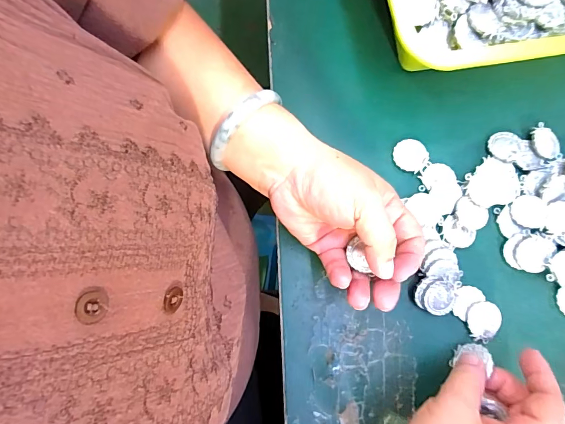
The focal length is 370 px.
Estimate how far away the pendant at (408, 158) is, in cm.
31.0
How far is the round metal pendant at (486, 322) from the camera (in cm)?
28.6
